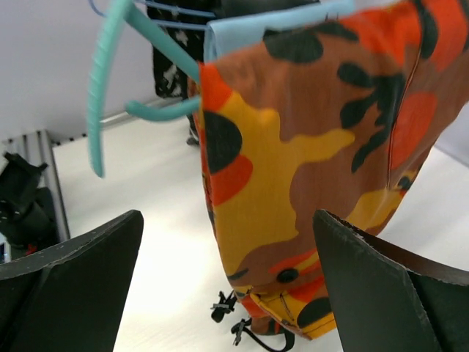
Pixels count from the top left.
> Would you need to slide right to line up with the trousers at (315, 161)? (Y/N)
Y
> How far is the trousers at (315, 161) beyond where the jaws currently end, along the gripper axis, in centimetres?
5 cm
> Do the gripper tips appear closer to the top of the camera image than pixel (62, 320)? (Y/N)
Y
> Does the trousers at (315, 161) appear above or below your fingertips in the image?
above
